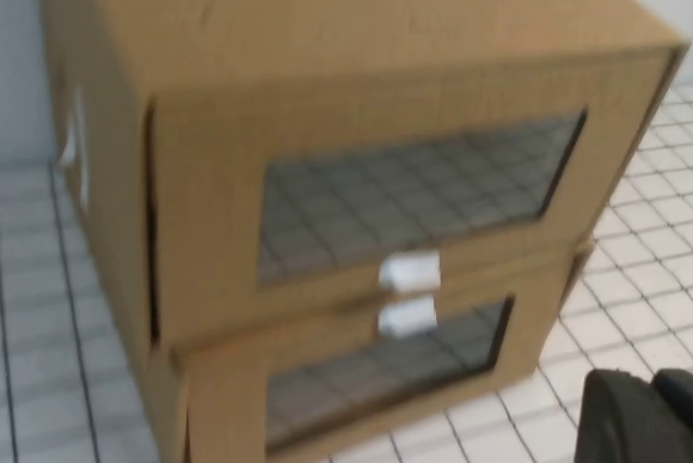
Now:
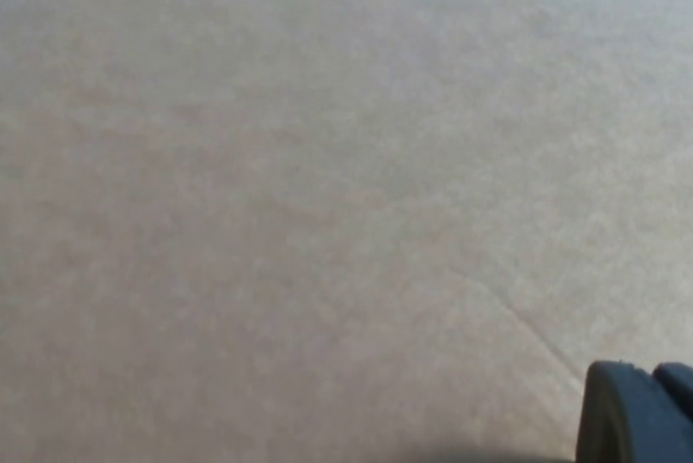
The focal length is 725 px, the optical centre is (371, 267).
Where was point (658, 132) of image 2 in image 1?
out of view
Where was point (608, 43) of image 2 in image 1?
out of view
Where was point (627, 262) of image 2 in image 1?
out of view
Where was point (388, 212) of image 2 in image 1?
out of view
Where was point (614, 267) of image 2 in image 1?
out of view
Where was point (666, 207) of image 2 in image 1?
out of view
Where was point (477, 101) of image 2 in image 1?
out of view
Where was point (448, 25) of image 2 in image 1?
out of view
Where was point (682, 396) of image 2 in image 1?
on the gripper
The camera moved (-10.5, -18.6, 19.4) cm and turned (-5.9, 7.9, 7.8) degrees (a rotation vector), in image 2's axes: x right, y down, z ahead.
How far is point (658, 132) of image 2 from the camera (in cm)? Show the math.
In image 1: out of view, so can't triangulate
Estimated depth: about 18.0 cm
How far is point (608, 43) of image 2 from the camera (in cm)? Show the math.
In image 1: out of view, so can't triangulate
Estimated depth: about 20.1 cm
